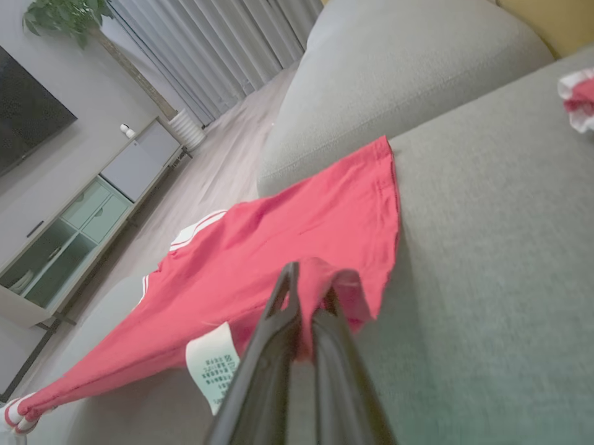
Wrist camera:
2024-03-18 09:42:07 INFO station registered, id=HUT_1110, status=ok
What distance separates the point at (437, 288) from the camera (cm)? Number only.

18.3

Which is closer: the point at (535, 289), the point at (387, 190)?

point at (535, 289)

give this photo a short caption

gripper holding clothing on a sofa

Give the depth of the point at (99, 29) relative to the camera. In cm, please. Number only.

294.5

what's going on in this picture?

a gripper is pinching a red garment with a white tag on a grey sofa, with a living room cabinet, a plant and curtains in the background.

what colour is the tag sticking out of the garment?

white

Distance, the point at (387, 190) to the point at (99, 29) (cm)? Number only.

375.6

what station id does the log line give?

the station id is HUT_1110.

